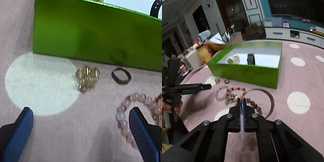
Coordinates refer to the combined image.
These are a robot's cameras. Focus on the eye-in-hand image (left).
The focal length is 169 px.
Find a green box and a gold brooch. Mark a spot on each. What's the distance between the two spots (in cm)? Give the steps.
Green box: at (130, 34), depth ≈ 14.5 cm
Gold brooch: at (87, 76), depth ≈ 15.3 cm
Difference in the image plane ≈ 5.4 cm
Depth difference = 15.3 − 14.5 = 0.8 cm
Total distance = √(difference in the image plane² + depth difference²) = √(5.4² + 0.8²) = 5.5 cm
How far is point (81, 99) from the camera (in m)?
0.153
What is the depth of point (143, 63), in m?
0.182
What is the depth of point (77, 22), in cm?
13.4
